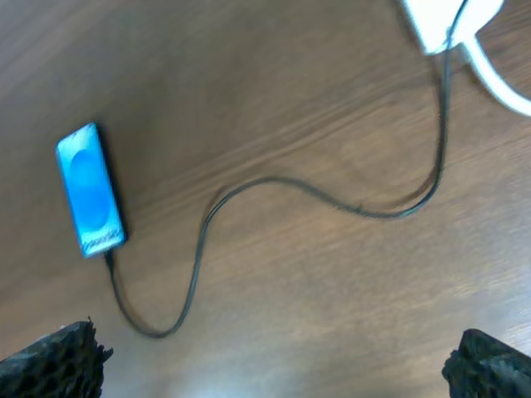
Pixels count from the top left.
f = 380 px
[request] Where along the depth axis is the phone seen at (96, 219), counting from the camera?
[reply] 0.465 m
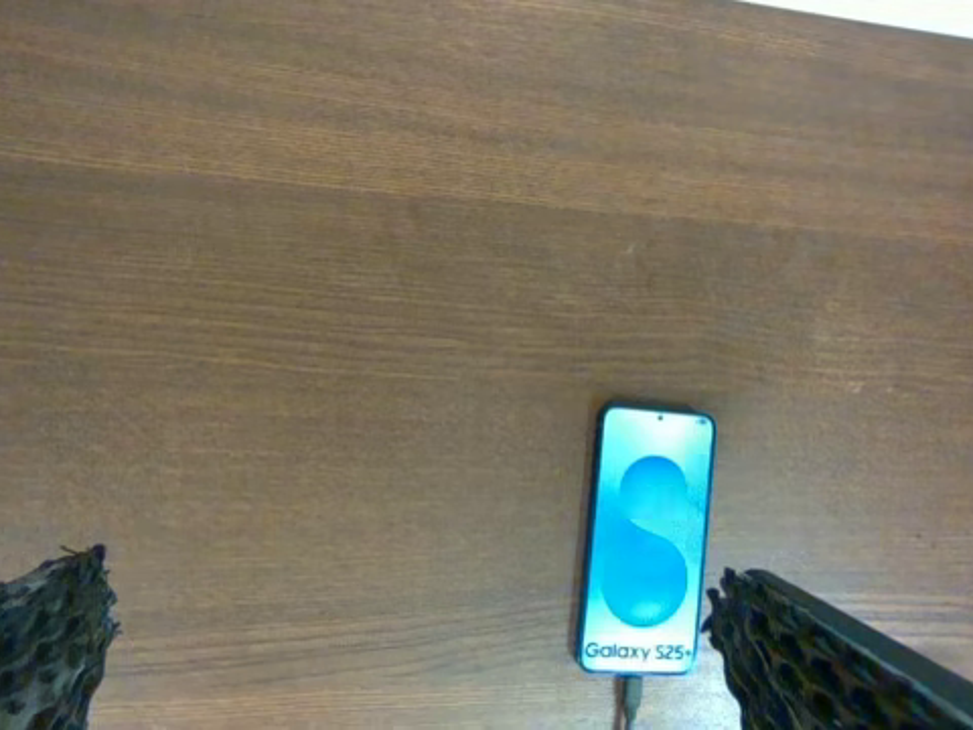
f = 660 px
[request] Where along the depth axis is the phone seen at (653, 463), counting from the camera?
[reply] 0.396 m
